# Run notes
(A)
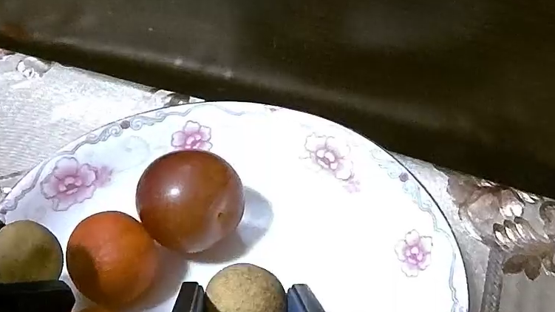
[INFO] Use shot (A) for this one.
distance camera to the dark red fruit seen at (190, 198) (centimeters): 20
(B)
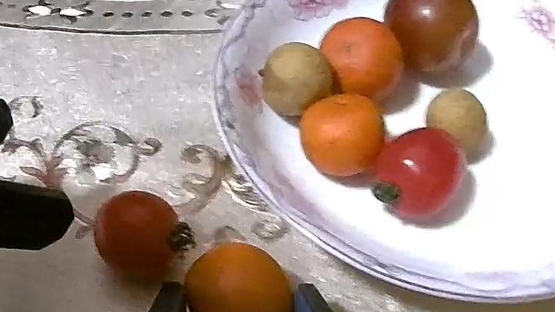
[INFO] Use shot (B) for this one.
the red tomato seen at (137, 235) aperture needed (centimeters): 3
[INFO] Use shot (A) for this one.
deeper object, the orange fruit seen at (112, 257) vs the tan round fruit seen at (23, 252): orange fruit
